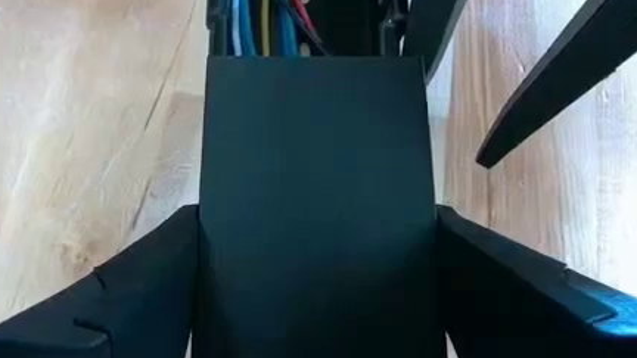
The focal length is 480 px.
Query: Which is closer to where the photo was taken from, pixel (443, 201) or pixel (561, 344)?
Result: Pixel (561, 344)
Query: Measure how much further back pixel (78, 151) is relative to pixel (335, 124).
Result: About 4.4 centimetres
Query: Depth reading at pixel (443, 260)?
Result: About 10.0 centimetres
Query: Which sits further from the lens, pixel (565, 349) or pixel (139, 74)?
Result: Pixel (139, 74)
Query: Measure pixel (443, 260) to pixel (443, 201), straight line.
Result: About 4.5 centimetres
